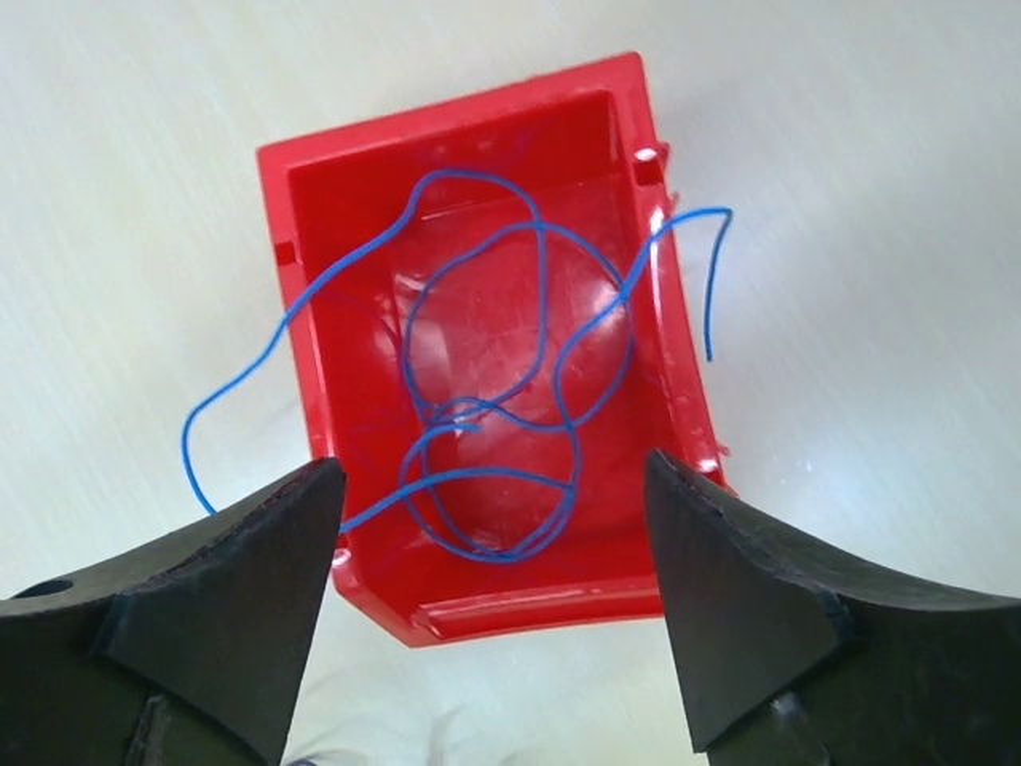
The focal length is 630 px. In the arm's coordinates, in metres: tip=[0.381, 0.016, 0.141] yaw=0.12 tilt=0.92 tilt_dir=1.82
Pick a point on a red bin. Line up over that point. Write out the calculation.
Red bin: pixel (286, 240)
Spot straight below the gripper: (547, 444)
Error right in the image ≈ -0.070 m
Error up in the image ≈ 0.067 m
Image right, in the arm's axes = (cos(yaw), sin(yaw)) = (cos(0.12), sin(0.12)) = (0.993, 0.120)
Image up, in the arm's axes = (-sin(yaw), cos(yaw)) = (-0.120, 0.993)
Move = error right × image right + error up × image up = -0.070 × (0.993, 0.120) + 0.067 × (-0.120, 0.993) = (-0.078, 0.058) m
New position = tip + move = (0.381, 0.016) + (-0.078, 0.058) = (0.303, 0.074) m
Length of the move = √((-0.078)² + 0.058²) = 0.097 m
Lined up before moving (within 0.02 m)? 0.097 ≥ 0.02, so no
